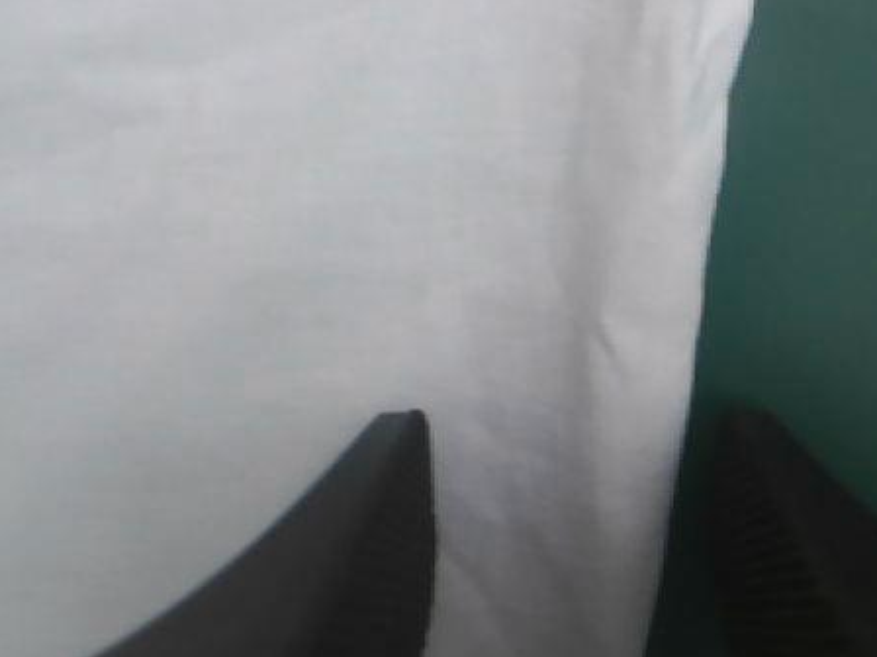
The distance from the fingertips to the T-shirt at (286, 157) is 5.7 centimetres.
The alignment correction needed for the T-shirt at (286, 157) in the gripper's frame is 3.8 centimetres left and 3.6 centimetres up.
